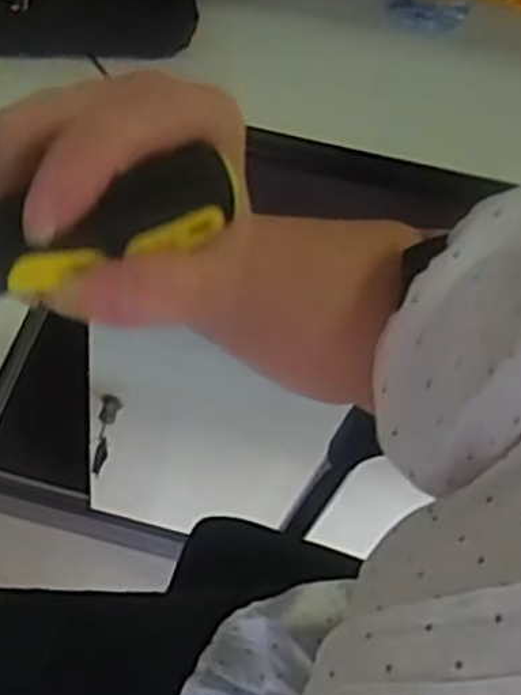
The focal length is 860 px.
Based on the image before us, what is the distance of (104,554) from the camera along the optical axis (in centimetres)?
110.0

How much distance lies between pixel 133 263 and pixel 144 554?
956mm

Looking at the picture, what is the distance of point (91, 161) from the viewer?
190mm

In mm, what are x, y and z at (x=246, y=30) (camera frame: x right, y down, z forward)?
(-10, -229, 602)

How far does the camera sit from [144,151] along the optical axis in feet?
0.65

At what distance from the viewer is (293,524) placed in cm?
69.9

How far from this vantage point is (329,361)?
402 mm

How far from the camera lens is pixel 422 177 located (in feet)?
1.71

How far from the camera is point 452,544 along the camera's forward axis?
0.31 meters

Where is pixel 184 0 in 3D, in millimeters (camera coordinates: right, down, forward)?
(-49, -222, 529)

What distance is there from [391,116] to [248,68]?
11.3cm

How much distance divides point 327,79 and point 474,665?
1.526ft

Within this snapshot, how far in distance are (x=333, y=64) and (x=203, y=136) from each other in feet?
1.46

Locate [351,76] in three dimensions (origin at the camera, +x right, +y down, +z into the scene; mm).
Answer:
(66, -201, 629)

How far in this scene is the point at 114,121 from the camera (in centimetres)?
19.4

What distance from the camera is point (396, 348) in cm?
36.1
